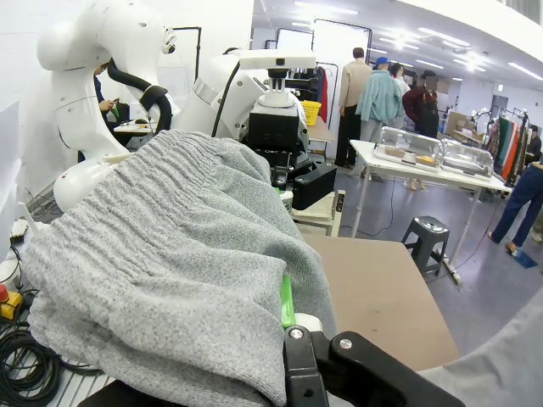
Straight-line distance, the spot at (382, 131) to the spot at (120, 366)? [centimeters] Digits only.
201.1

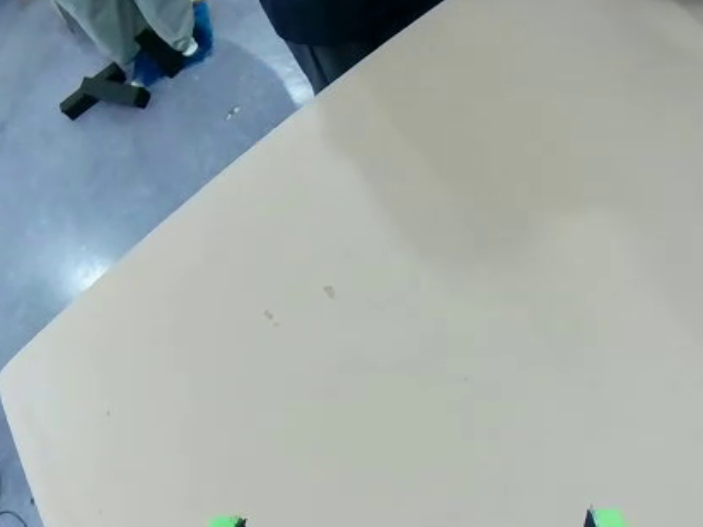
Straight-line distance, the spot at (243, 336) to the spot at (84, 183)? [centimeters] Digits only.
171.2

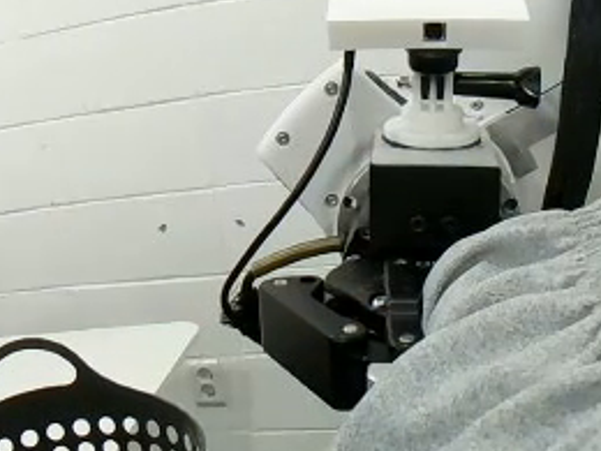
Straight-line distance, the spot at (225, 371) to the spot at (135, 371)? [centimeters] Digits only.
74.6

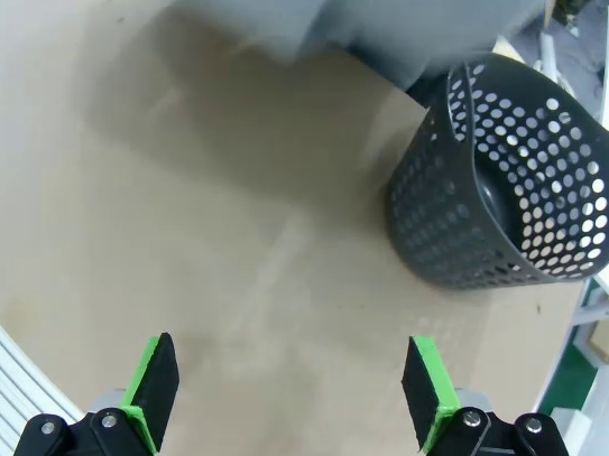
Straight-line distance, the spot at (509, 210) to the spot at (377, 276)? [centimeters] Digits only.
22.3

